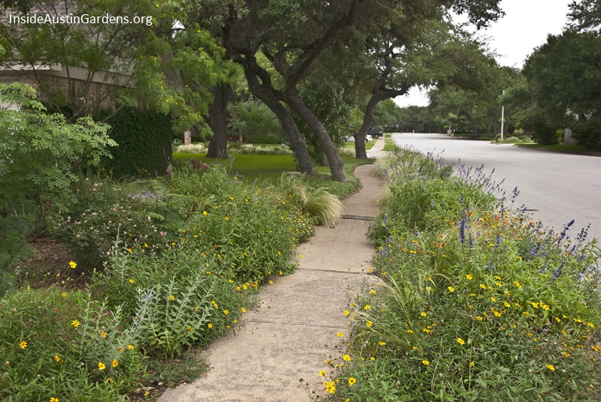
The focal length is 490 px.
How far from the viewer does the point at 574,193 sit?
12492 mm

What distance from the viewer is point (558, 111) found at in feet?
105

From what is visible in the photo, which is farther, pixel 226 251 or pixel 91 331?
pixel 226 251

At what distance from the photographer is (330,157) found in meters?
14.3

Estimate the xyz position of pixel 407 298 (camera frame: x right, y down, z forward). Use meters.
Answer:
(0.82, 0.74, 3.71)

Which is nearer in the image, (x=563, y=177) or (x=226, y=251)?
(x=226, y=251)

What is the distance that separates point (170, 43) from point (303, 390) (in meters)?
9.21

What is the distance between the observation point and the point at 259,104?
41.2 metres

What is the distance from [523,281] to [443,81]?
70.0ft

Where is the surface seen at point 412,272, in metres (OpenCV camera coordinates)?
(1.00, 0.64, 4.31)

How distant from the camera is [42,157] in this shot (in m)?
4.79

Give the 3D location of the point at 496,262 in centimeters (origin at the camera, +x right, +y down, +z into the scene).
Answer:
(154, 49, 380)

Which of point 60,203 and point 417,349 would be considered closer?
point 417,349

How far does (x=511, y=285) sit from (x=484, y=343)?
0.68 metres

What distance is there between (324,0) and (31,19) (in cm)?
635

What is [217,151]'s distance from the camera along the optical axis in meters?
23.6

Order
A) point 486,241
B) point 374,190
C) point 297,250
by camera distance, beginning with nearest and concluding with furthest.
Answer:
point 486,241 → point 297,250 → point 374,190

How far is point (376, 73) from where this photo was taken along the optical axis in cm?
2270

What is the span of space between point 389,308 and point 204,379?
1.48 metres

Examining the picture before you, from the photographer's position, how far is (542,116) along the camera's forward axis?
4222cm

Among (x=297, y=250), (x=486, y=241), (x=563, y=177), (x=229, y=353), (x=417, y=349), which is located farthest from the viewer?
(x=563, y=177)

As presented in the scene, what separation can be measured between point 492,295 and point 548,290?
438 mm

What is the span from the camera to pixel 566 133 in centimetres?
4372
